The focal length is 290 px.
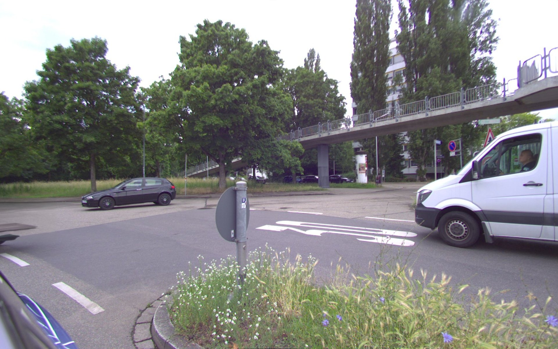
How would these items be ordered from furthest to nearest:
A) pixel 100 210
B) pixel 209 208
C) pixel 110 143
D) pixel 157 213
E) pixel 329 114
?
pixel 329 114 → pixel 110 143 → pixel 100 210 → pixel 209 208 → pixel 157 213

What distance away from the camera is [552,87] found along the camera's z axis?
370 inches

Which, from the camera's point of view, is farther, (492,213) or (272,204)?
(272,204)

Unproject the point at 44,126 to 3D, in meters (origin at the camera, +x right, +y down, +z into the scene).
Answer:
(-15.58, -3.09, 19.65)

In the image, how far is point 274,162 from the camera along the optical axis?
24.2 meters

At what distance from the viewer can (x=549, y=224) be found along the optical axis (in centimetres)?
480

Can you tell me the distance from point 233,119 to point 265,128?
2860 mm

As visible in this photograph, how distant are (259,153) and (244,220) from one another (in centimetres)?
1467

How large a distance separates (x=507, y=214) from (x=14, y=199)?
3256 cm

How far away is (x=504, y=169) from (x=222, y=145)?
62.3 ft

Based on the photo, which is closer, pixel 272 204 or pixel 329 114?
pixel 272 204

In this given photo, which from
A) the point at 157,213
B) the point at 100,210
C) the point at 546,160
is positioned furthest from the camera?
the point at 100,210

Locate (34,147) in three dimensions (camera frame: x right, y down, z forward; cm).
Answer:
(-2336, -243, 2819)

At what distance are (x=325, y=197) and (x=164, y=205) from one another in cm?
1033

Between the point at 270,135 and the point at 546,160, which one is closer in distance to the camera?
the point at 546,160

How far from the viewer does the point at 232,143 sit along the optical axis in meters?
22.7

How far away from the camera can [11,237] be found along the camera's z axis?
6445 mm

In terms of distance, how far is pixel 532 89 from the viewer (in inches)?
389

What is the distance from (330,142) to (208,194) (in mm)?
12742

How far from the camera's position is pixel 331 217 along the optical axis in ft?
31.9

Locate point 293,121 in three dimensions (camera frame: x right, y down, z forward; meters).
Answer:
(2.56, -7.01, 40.18)

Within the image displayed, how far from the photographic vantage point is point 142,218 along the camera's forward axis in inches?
404

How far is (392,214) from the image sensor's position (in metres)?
10.7
